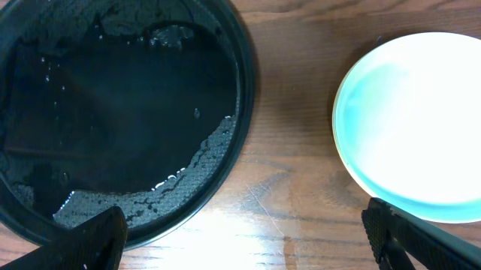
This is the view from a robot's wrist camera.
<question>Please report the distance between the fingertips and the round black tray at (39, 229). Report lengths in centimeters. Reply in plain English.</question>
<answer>Distance from the fingertips to the round black tray: 30.2 centimetres.</answer>
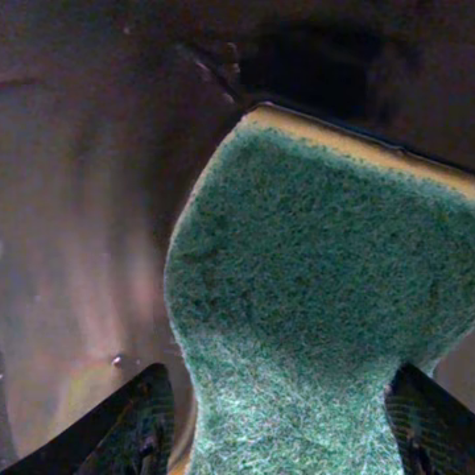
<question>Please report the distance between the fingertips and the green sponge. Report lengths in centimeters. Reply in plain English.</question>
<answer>Distance from the fingertips to the green sponge: 3.5 centimetres.</answer>
